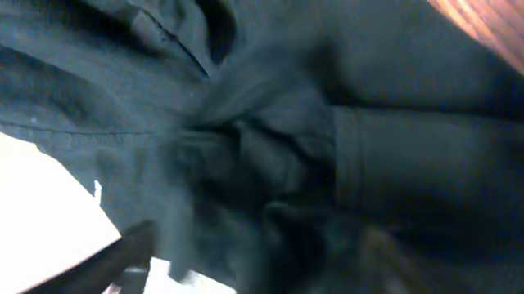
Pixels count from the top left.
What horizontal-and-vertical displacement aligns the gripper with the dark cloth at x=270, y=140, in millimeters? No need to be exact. right: 6 millimetres and up: 11 millimetres
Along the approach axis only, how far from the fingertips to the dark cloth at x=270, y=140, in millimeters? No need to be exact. ~67 millimetres
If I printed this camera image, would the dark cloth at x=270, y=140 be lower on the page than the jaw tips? no
